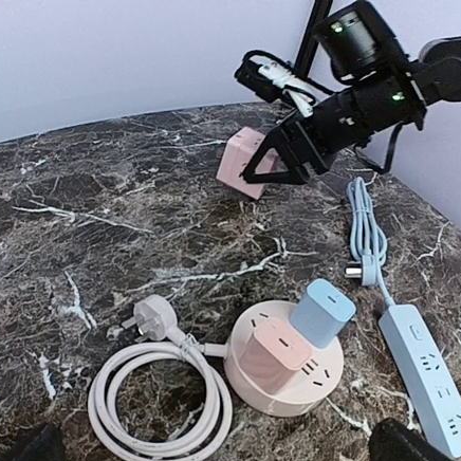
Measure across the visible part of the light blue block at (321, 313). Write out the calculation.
True span ≈ 4.1 cm
Endpoints: (301, 297), (341, 329)
Span in the image = √((341 - 301)² + (329 - 297)²) = 51 px
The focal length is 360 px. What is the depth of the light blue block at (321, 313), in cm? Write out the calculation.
Distance = focal length · true span / span in the image = 360 · 4.1 / 51 = 28.9 cm
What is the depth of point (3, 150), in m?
0.449
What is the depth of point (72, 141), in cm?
49.6
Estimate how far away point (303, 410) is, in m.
0.266
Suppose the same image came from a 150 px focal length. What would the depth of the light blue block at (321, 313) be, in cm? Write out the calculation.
Distance = focal length · true span / span in the image = 150 · 4.1 / 51 = 12.1 cm
